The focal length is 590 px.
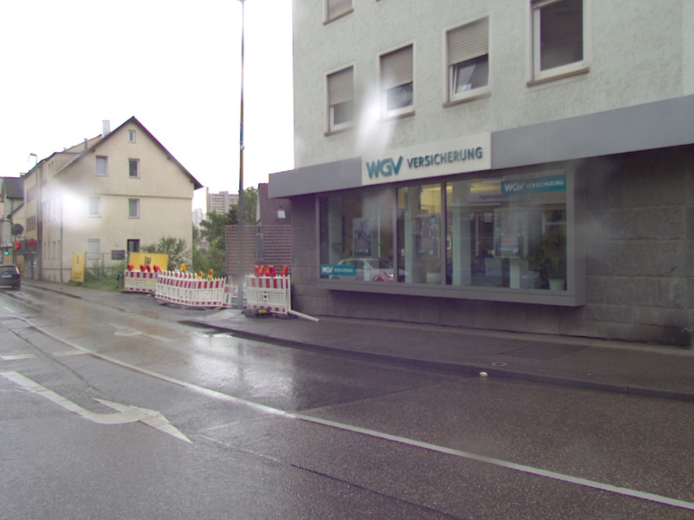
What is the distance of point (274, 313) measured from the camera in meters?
15.6

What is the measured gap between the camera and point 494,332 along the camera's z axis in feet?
37.9

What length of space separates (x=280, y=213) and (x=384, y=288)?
138ft

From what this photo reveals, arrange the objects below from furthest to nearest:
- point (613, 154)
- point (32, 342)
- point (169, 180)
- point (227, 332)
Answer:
1. point (169, 180)
2. point (227, 332)
3. point (32, 342)
4. point (613, 154)

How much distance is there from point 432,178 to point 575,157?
3.05 metres

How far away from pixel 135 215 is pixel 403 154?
34.5 metres

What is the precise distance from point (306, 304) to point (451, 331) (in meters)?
4.94

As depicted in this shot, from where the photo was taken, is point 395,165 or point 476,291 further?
point 395,165

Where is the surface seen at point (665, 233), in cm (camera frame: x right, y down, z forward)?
(480, -39, 936)

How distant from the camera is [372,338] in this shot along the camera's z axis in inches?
452

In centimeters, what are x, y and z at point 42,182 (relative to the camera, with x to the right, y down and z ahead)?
(-2504, -620, 4684)

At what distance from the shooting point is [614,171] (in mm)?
9864

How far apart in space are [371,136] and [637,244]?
6.40 metres

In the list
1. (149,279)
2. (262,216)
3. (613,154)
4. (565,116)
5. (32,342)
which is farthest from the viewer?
(262,216)

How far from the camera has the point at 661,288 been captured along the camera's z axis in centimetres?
941

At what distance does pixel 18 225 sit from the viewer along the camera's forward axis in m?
61.2

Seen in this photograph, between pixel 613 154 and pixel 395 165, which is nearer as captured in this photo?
pixel 613 154

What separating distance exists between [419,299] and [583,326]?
3.54 m

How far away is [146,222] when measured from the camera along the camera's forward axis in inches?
1679

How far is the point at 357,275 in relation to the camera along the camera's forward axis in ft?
45.9

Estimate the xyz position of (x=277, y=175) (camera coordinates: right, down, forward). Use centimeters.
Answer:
(-185, -219, 1557)

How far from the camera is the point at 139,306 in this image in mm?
22462

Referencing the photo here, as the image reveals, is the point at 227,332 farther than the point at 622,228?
Yes
